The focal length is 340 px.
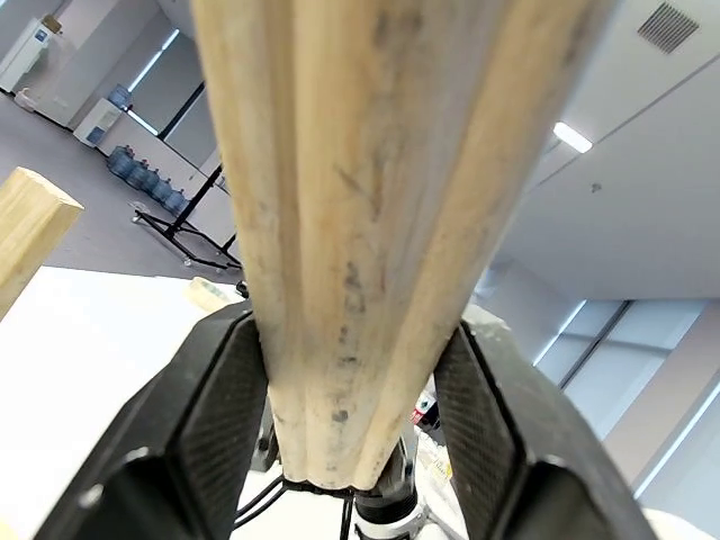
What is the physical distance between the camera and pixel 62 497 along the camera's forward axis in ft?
0.14

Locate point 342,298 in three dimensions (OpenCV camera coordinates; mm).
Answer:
(-3, 2, 61)

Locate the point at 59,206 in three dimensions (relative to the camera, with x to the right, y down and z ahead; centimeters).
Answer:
(-17.0, -4.6, 19.3)

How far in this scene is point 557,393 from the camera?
0.06m

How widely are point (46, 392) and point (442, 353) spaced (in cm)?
48.1

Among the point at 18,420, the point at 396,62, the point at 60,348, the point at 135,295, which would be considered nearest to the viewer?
the point at 396,62

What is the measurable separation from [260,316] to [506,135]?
0.177ft

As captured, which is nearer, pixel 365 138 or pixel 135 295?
pixel 365 138

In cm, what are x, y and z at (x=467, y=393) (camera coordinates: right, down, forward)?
(2.1, 2.1, 6.6)

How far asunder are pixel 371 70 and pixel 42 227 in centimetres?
23.6

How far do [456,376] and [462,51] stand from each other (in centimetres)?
5.7

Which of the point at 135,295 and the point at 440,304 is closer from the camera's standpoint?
the point at 440,304

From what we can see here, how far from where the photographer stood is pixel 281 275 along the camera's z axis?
0.200ft

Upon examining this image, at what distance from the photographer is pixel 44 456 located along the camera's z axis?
12.39 inches

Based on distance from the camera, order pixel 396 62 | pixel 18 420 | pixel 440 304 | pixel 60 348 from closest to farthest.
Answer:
pixel 396 62
pixel 440 304
pixel 18 420
pixel 60 348

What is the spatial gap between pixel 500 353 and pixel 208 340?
0.186 feet

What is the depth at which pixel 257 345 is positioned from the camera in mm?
79

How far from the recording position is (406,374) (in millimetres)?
78

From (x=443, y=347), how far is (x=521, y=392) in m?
0.02

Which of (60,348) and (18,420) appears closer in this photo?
(18,420)

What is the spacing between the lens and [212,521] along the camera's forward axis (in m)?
0.06

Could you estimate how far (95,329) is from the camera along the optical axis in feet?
1.74

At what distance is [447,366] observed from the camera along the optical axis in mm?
77
